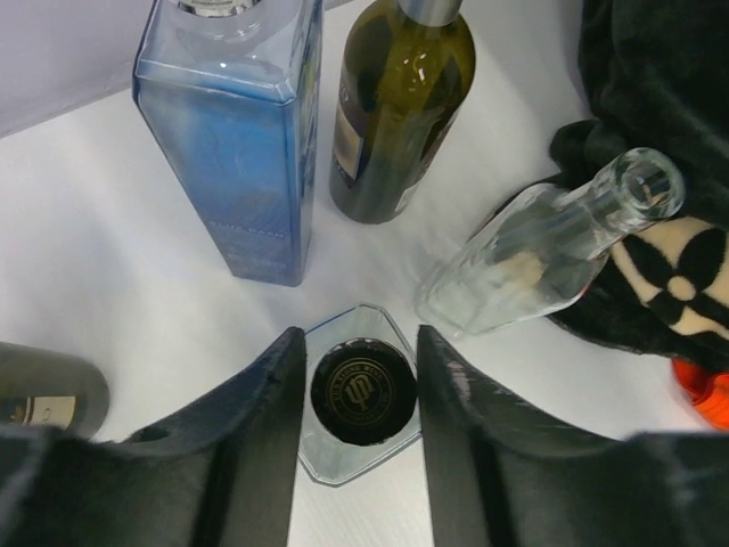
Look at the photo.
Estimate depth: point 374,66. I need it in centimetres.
25.3
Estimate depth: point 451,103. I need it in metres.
0.269
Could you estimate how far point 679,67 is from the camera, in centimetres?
34.0
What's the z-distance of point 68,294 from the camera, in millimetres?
393
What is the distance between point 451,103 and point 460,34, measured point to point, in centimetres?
3.5
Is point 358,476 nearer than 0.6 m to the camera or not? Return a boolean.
true
